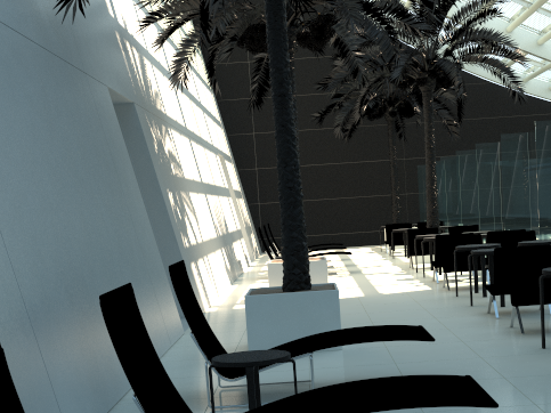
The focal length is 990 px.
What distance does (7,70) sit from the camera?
8278 mm

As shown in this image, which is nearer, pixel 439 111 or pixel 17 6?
pixel 17 6

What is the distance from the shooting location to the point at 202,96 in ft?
96.9

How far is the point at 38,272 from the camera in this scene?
23.8 feet

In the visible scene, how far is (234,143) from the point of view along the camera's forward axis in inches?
1407

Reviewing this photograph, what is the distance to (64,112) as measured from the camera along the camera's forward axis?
9.92 metres

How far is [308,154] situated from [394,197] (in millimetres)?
4463

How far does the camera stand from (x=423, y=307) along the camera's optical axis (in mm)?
14058

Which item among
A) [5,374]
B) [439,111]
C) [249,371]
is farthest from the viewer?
[439,111]

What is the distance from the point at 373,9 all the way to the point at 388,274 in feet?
21.7

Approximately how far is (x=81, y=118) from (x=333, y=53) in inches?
1011

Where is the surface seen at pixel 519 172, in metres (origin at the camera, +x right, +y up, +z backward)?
(4.62, 0.63, -18.82)

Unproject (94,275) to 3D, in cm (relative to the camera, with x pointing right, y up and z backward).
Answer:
(-162, -62, -895)

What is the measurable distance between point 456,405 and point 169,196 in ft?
35.8

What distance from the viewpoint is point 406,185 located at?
117 ft

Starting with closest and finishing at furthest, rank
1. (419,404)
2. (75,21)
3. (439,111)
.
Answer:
(419,404)
(75,21)
(439,111)

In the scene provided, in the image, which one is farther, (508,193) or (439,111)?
(439,111)

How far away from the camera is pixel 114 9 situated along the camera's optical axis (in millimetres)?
16020

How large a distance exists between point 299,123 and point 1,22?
27294 mm

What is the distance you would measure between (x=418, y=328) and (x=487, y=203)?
44.9ft

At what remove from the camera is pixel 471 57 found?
24.1 m

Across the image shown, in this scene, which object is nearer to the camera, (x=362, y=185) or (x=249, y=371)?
(x=249, y=371)

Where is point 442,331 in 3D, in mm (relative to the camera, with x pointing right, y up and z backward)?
(1929, -1442, -11365)
